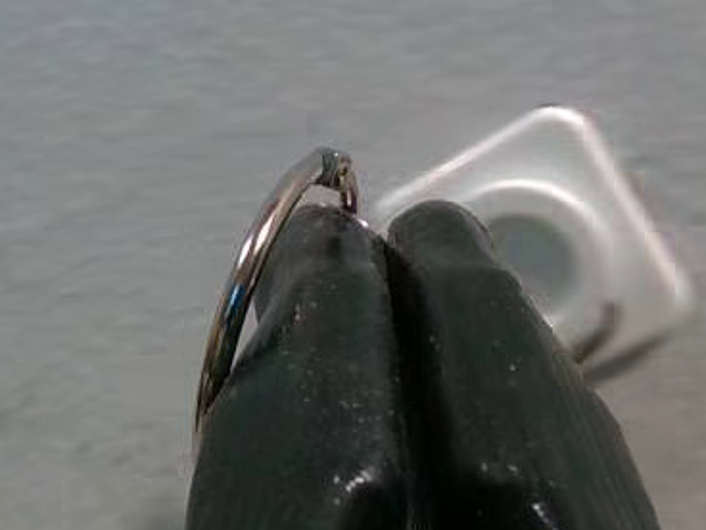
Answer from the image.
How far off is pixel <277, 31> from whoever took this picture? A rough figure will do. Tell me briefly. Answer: Depth: 0.13 metres.
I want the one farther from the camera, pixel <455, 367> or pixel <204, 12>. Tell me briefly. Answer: Pixel <204, 12> is the farther one.
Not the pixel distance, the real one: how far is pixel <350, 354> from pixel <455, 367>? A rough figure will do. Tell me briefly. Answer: It's about 0.01 metres.
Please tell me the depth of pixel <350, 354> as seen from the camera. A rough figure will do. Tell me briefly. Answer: I'd say 0.07 metres.
